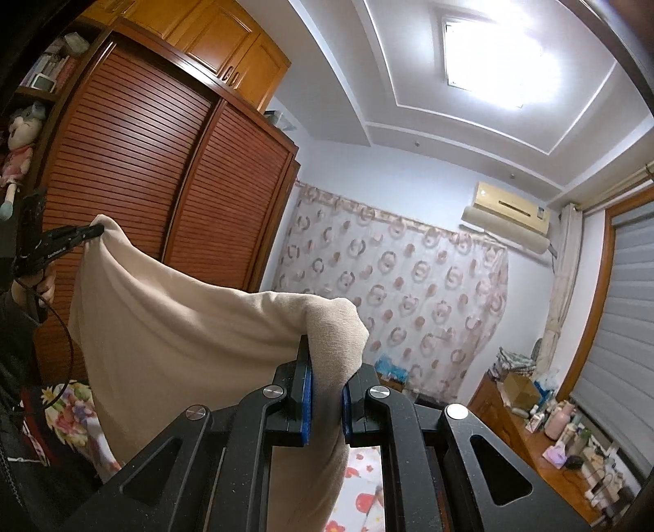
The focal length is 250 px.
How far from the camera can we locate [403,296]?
2219 mm

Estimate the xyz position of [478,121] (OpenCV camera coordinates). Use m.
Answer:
(1.108, -1.141, 1.312)

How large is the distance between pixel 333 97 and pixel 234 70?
38.52 inches

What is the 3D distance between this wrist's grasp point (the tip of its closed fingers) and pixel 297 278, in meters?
2.484

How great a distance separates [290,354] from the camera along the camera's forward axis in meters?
0.111

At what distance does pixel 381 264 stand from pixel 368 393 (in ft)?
7.509

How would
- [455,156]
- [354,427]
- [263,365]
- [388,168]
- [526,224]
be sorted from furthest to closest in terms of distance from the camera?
[388,168] → [455,156] → [526,224] → [263,365] → [354,427]

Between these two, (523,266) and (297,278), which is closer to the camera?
(523,266)

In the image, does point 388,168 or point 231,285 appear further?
point 388,168

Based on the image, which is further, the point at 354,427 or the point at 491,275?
the point at 491,275

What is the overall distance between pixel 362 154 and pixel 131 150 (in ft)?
7.277

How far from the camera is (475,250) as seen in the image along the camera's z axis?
197.0 centimetres

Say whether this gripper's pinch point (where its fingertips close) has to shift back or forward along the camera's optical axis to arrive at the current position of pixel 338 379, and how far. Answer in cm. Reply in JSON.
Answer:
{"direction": "back", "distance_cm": 4.2}

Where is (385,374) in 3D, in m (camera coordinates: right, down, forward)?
(0.525, 0.809, 2.042)

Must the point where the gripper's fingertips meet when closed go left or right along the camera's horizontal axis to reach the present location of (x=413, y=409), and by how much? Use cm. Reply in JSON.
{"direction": "right", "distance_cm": 2.6}

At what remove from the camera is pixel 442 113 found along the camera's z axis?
144.9 centimetres

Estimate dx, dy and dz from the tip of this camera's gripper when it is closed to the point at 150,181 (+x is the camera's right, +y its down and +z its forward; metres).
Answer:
(-0.740, -0.454, 0.702)

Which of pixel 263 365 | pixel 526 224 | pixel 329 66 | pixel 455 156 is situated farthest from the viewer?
pixel 455 156

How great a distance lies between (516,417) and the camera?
3.612 ft

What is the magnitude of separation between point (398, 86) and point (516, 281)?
6.202 feet

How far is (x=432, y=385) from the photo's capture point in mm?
2041

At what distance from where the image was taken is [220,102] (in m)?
0.917

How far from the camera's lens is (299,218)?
8.546 ft

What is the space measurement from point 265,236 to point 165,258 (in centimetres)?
76.4

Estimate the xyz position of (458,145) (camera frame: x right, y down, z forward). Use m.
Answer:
(1.149, -1.147, 1.734)

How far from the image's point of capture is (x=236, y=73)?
96.8 centimetres

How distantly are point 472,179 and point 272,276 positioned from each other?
2282 millimetres
